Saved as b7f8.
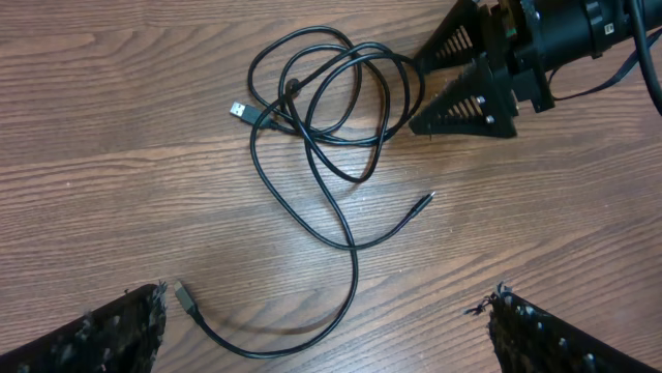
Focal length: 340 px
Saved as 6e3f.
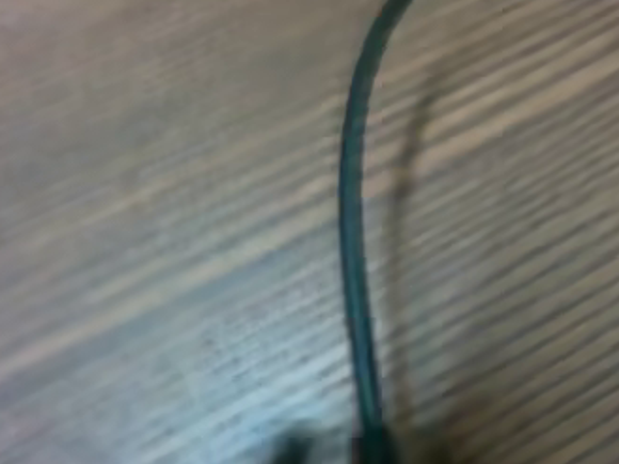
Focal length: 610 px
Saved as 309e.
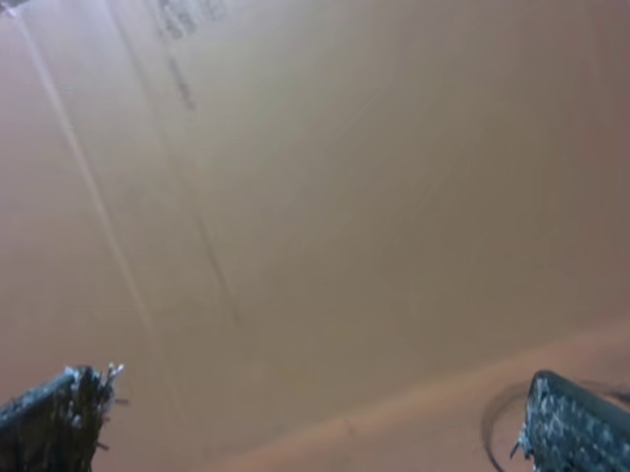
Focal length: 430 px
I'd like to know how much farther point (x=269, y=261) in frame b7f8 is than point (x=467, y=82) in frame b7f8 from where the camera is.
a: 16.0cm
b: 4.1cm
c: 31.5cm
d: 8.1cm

d

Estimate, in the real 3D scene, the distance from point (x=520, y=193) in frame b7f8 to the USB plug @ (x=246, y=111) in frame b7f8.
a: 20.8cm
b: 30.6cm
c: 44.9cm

b

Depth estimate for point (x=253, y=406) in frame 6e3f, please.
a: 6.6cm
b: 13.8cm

b

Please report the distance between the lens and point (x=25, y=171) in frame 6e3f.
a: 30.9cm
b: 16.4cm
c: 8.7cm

b

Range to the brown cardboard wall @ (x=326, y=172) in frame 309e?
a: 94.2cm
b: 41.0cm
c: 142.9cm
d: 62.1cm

d

